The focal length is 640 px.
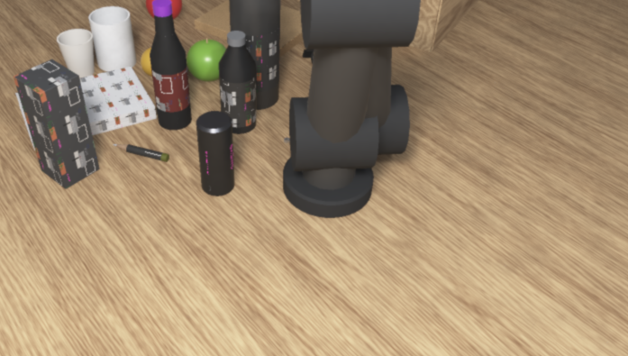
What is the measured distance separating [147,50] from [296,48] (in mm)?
319

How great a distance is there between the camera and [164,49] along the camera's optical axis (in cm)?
103.6

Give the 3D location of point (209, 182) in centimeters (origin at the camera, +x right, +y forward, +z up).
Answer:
(-16.2, 99.4, -0.7)

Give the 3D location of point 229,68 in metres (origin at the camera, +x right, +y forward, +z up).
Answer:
(-0.139, 1.054, 0.181)

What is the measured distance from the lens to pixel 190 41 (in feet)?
4.496

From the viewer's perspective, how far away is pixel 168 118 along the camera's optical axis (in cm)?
112.0

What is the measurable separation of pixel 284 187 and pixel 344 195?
9.9cm

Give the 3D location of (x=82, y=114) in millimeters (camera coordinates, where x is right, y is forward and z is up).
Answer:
(-352, 968, 96)

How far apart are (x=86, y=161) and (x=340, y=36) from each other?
51.5 centimetres

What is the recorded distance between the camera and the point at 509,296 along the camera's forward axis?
90.0 centimetres

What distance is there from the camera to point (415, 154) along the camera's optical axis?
1120mm

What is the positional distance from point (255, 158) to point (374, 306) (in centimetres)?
35.0

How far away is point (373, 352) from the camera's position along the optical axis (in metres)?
0.820

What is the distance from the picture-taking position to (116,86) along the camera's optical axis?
1.182 metres

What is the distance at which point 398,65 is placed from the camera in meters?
1.335

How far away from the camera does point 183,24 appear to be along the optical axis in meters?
1.421

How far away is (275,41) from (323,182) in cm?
29.3
